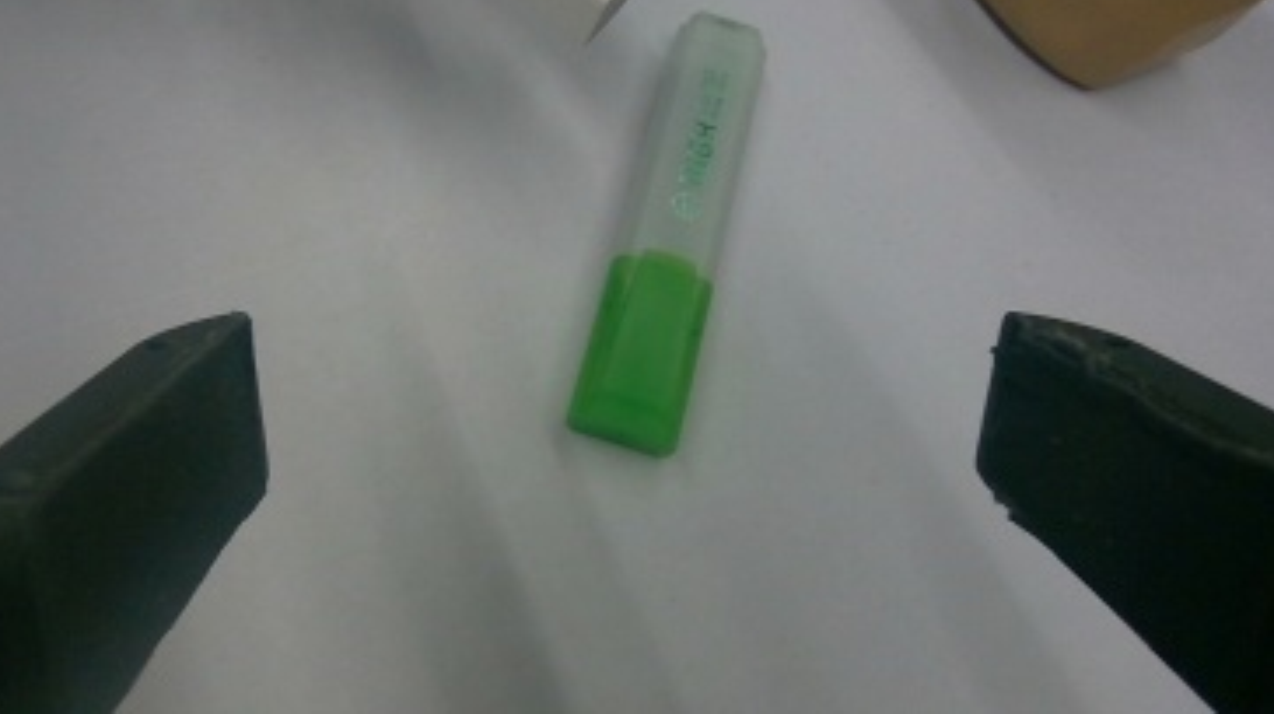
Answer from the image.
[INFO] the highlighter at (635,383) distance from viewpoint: 16.0cm.
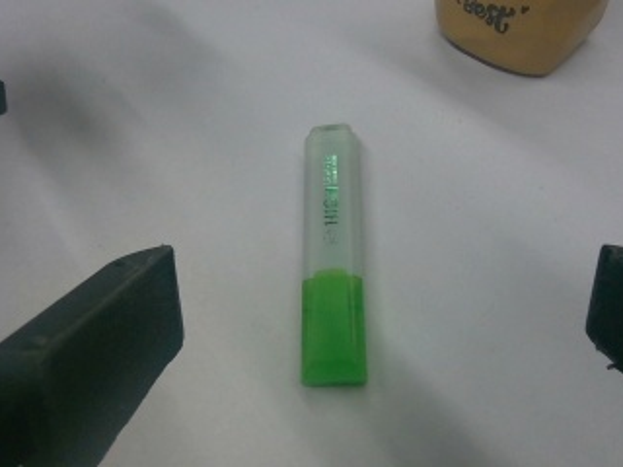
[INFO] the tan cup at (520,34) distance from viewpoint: 20.1cm.
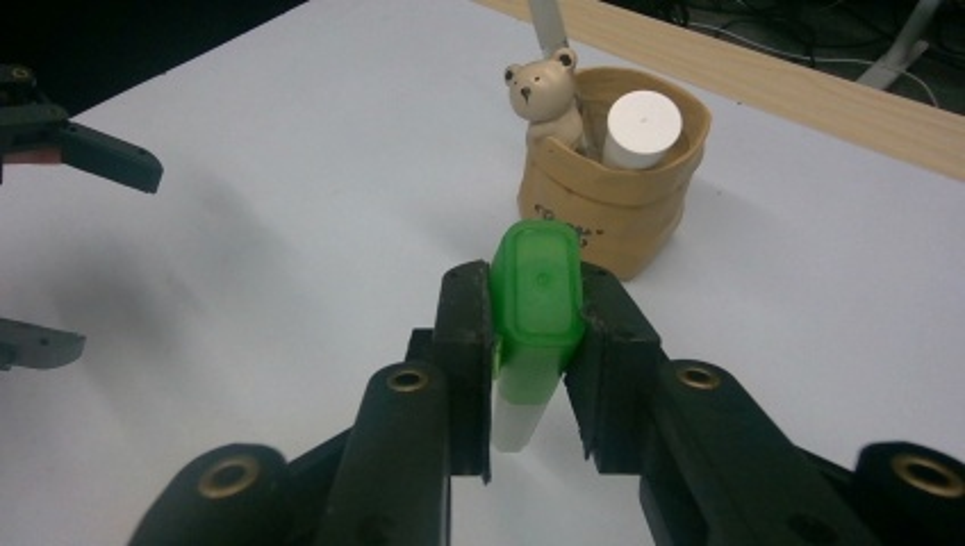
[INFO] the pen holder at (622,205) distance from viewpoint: 21.0cm.
